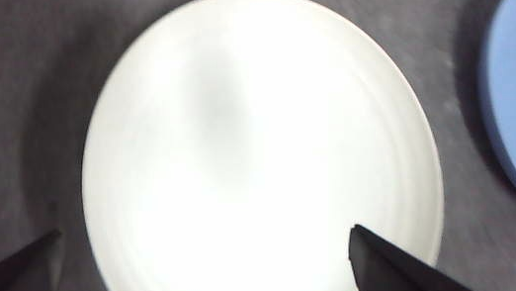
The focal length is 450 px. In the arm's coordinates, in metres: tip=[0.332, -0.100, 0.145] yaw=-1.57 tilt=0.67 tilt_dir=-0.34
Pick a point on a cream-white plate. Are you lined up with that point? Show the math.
Cream-white plate: at (261, 181)
Where the gripper would land if lowered vertically: (153, 247)
Gap right in the picture ≈ 0.062 m
Gap up in the picture ≈ 0.037 m
Picture right, in the arm's axes = (cos(yaw), sin(yaw)) = (cos(-1.57), sin(-1.57)) = (0.001, -1.000)
Picture up, in the arm's axes = (-sin(yaw), cos(yaw)) = (1.000, 0.001)
Move = gap right * picture right + gap up * picture up = 0.062 * (0.001, -1.000) + 0.037 * (1.000, 0.001) = (0.037, -0.062) m
Target = tip + move = (0.332, -0.100) + (0.037, -0.062) = (0.369, -0.162) m
Length of the move = sqrt(0.037^2 + (-0.062)^2) = 0.072 m
Lined up (within 0.02 m)? 0.072 >= 0.02, so no
